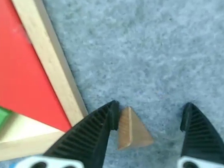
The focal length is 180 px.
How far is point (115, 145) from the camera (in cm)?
12.9
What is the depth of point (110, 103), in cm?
10.9
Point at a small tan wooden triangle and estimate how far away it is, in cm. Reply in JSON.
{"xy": [131, 129], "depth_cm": 10.4}
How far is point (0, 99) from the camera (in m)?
0.101
